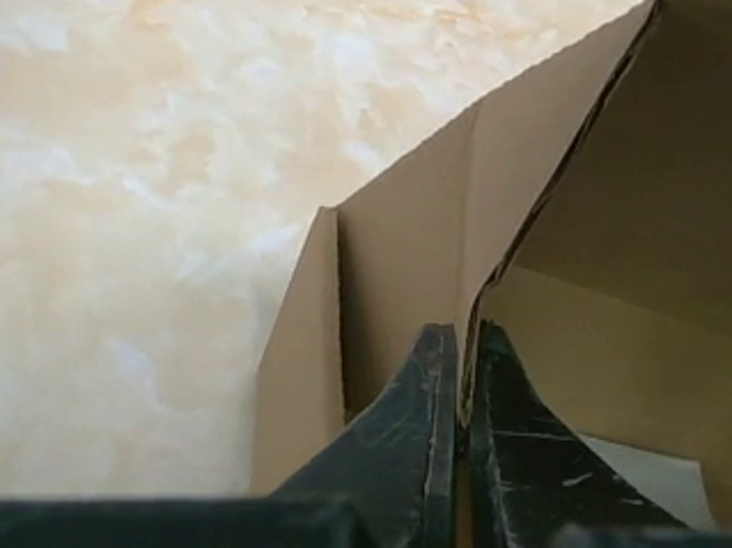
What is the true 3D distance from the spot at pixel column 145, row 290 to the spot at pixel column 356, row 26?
Around 18.6 centimetres
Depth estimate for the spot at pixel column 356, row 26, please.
Around 41.6 centimetres
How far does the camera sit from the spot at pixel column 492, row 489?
Around 8.2 centimetres
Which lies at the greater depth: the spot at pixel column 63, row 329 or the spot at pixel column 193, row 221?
The spot at pixel column 193, row 221
